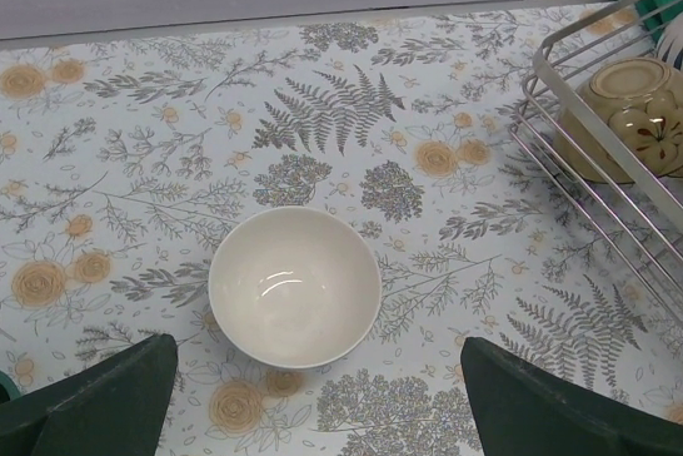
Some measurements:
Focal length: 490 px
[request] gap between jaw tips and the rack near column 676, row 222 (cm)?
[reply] 32.0
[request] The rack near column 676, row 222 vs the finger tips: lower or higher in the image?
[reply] higher
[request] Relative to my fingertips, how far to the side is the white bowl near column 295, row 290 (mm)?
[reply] left by 21
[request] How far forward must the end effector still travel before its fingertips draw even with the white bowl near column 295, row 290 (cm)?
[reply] 17.0
